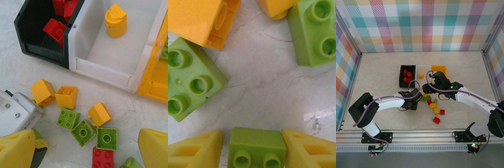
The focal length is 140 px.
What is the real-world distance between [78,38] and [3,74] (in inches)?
8.95

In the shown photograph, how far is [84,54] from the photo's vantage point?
259 mm

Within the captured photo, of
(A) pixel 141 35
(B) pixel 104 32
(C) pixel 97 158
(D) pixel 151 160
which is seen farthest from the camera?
(B) pixel 104 32

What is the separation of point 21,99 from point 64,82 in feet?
0.388

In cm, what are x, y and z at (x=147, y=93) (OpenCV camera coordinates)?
(9.1, 1.3, 19.6)

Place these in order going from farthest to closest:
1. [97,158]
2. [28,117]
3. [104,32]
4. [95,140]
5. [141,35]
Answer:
1. [104,32]
2. [141,35]
3. [95,140]
4. [97,158]
5. [28,117]

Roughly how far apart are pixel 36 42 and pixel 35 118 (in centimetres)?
18.7

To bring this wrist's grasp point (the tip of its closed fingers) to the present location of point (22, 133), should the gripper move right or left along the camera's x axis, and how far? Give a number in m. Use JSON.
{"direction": "left", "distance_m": 0.039}

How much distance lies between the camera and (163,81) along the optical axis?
22.5 centimetres

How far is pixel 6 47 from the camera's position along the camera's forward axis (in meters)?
0.355

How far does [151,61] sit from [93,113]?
11.5 centimetres

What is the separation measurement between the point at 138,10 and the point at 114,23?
84mm

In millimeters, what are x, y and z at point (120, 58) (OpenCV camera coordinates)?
(68, -48, 257)

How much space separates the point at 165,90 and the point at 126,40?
12.4cm

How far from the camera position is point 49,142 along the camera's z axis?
0.850ft

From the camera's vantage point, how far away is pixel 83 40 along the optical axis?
23.5 cm

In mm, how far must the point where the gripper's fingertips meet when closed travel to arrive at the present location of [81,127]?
145

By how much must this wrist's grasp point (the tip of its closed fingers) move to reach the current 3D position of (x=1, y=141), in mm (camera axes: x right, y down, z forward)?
(-46, -5, -20)

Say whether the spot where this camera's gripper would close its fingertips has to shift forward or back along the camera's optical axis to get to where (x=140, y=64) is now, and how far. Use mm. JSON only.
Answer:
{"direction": "forward", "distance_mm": 87}

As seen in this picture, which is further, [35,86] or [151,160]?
[35,86]

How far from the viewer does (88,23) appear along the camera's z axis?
0.756 feet

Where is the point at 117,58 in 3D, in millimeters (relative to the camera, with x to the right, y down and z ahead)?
(63, -48, 259)

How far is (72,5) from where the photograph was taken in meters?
0.278

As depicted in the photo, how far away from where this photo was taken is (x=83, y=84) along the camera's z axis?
26.8 centimetres

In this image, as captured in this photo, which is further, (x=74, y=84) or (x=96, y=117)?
(x=74, y=84)

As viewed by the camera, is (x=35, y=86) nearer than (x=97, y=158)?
No

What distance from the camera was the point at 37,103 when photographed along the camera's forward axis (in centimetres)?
25.1
